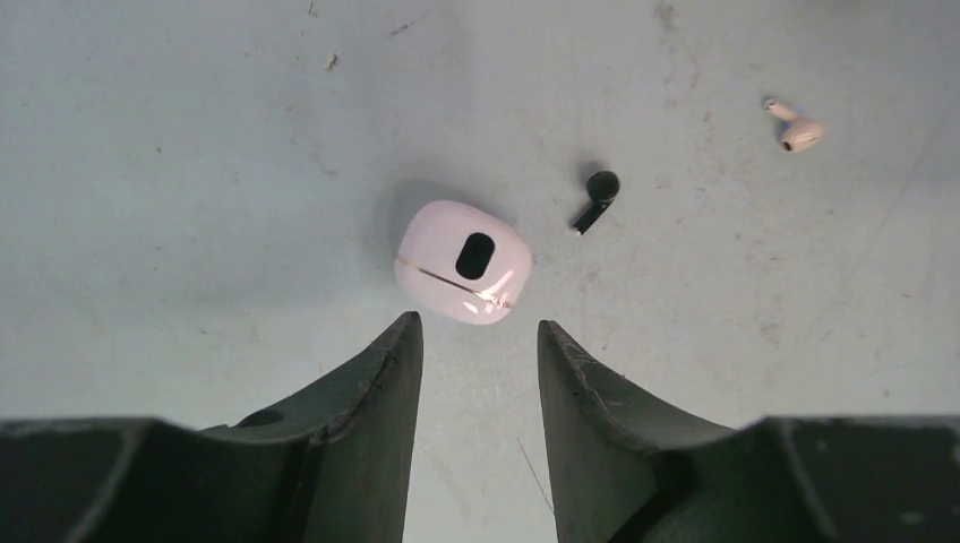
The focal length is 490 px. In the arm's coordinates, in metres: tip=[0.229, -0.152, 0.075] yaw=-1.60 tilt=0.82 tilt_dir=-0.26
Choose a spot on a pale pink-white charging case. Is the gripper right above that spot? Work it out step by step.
Pale pink-white charging case: at (464, 260)
Where the gripper would land: (448, 306)
Offset right in the picture ≈ 0.005 m
Offset up in the picture ≈ 0.018 m
Picture right, in the arm's axes = (cos(yaw), sin(yaw)) = (cos(-1.60), sin(-1.60)) = (-0.029, -1.000)
Picture up, in the arm's axes = (-sin(yaw), cos(yaw)) = (1.000, -0.029)
Move = offset right · picture right + offset up · picture up = 0.005 · (-0.029, -1.000) + 0.018 · (1.000, -0.029) = (0.018, -0.006) m
New position = tip + move = (0.229, -0.152) + (0.018, -0.006) = (0.247, -0.158) m
Distance to move = √(0.018² + (-0.006)²) = 0.019 m
Lined up (within 0.02 m)? 0.019 < 0.02, so yes
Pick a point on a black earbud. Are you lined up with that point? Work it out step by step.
Black earbud: at (597, 198)
Where the gripper would land: (448, 306)
Offset right in the picture ≈ 0.069 m
Offset up in the picture ≈ 0.044 m
Picture right, in the arm's axes = (cos(yaw), sin(yaw)) = (cos(-1.60), sin(-1.60)) = (-0.029, -1.000)
Picture up, in the arm's axes = (-sin(yaw), cos(yaw)) = (1.000, -0.029)
Move = offset right · picture right + offset up · picture up = 0.069 · (-0.029, -1.000) + 0.044 · (1.000, -0.029) = (0.042, -0.070) m
New position = tip + move = (0.229, -0.152) + (0.042, -0.070) = (0.271, -0.222) m
Distance to move = √(0.042² + (-0.070)²) = 0.082 m
Lined up (within 0.02 m)? 0.082 ≥ 0.02, so no
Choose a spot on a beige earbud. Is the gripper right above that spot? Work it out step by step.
Beige earbud: at (798, 130)
Where the gripper would land: (448, 306)
Offset right in the picture ≈ 0.177 m
Offset up in the picture ≈ 0.079 m
Picture right, in the arm's axes = (cos(yaw), sin(yaw)) = (cos(-1.60), sin(-1.60)) = (-0.029, -1.000)
Picture up, in the arm's axes = (-sin(yaw), cos(yaw)) = (1.000, -0.029)
Move = offset right · picture right + offset up · picture up = 0.177 · (-0.029, -1.000) + 0.079 · (1.000, -0.029) = (0.074, -0.179) m
New position = tip + move = (0.229, -0.152) + (0.074, -0.179) = (0.303, -0.331) m
Distance to move = √(0.074² + (-0.179)²) = 0.194 m
Lined up (within 0.02 m)? 0.194 ≥ 0.02, so no
